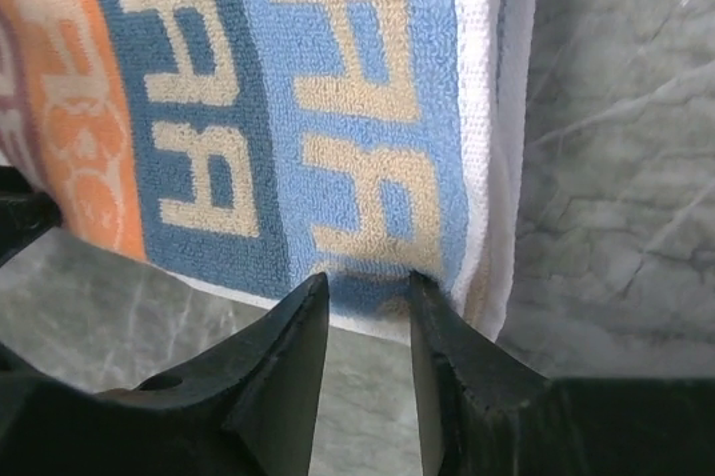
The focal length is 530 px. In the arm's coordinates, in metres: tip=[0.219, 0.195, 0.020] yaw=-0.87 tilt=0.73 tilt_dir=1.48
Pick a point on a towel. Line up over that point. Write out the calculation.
Towel: at (252, 99)
Going straight down, the gripper lands at: (367, 288)
Error right in the picture ≈ -0.036 m
Error up in the picture ≈ 0.052 m
Picture right, in the arm's axes = (cos(yaw), sin(yaw)) = (cos(-0.87), sin(-0.87)) = (0.645, -0.764)
Picture up, in the arm's axes = (-sin(yaw), cos(yaw)) = (0.764, 0.645)
Move = error right · picture right + error up · picture up = -0.036 · (0.645, -0.764) + 0.052 · (0.764, 0.645) = (0.017, 0.061) m
Target = tip + move = (0.219, 0.195) + (0.017, 0.061) = (0.236, 0.256) m
Distance to move = √(0.017² + 0.061²) = 0.063 m
Lined up already (within 0.02 m)? 0.063 ≥ 0.02, so no
